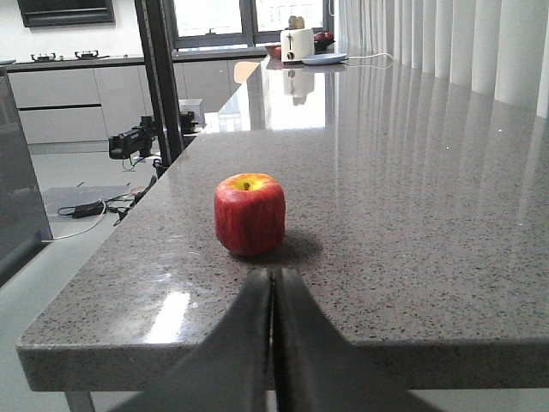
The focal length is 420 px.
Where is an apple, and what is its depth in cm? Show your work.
Position in the image: (250, 215)
Edges: (249, 173), (249, 256)
Size in pixels = 256 − 173 = 83 px
Real size ≈ 7.4 cm
Distance = focal length × real size / size in pixels = 420 × 7.4 / 83 = 37.4 cm
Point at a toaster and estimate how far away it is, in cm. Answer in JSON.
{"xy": [296, 43], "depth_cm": 214.5}
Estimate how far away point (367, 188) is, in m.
0.51
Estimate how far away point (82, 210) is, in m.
2.73
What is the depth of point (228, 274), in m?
0.35
